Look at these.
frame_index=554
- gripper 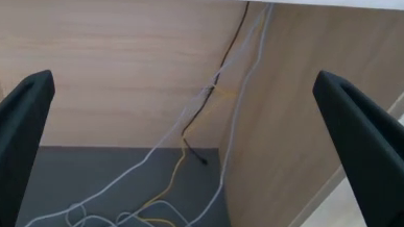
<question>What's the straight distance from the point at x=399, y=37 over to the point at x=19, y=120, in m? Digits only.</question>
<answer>0.514</answer>
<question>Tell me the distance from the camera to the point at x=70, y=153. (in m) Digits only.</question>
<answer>1.154</answer>
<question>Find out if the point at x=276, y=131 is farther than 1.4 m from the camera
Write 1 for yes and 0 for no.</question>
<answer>0</answer>
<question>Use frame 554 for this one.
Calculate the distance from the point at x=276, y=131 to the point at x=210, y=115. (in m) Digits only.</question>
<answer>0.349</answer>
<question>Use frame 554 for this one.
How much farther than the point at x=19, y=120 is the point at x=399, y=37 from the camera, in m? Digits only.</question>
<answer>0.395</answer>
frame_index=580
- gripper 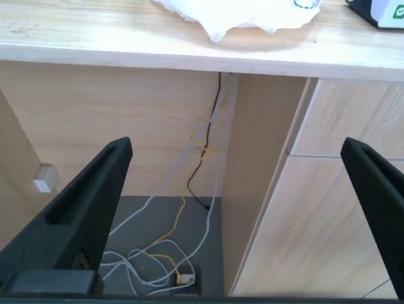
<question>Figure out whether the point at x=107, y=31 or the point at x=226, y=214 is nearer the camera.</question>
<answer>point at x=107, y=31</answer>
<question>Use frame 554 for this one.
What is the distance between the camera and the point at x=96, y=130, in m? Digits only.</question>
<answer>1.154</answer>
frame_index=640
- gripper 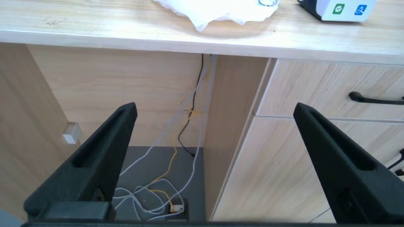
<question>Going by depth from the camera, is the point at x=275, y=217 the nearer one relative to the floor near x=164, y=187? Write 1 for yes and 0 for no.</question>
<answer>1</answer>
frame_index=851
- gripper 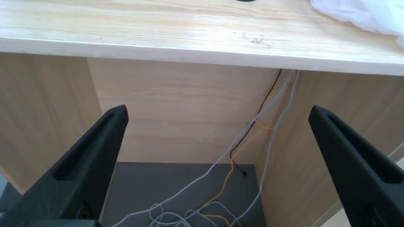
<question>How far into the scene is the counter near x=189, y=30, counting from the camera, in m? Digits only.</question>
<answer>0.341</answer>
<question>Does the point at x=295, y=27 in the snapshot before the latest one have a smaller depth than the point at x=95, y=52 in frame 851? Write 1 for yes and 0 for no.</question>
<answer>0</answer>
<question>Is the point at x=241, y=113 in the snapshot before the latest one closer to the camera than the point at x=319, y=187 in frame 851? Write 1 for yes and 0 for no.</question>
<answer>1</answer>
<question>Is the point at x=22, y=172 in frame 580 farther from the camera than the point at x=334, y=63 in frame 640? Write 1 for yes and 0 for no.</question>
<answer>1</answer>
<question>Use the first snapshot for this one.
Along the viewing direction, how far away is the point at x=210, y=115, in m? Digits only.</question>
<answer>1.150</answer>
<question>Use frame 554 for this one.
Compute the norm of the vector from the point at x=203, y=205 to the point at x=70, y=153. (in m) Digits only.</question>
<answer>0.481</answer>
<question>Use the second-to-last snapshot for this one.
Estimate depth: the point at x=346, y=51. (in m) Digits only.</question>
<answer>0.324</answer>
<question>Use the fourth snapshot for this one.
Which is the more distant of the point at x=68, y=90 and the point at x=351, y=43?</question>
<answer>point at x=68, y=90</answer>
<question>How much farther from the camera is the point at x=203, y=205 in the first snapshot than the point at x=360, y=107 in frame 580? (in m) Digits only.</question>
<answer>0.797</answer>
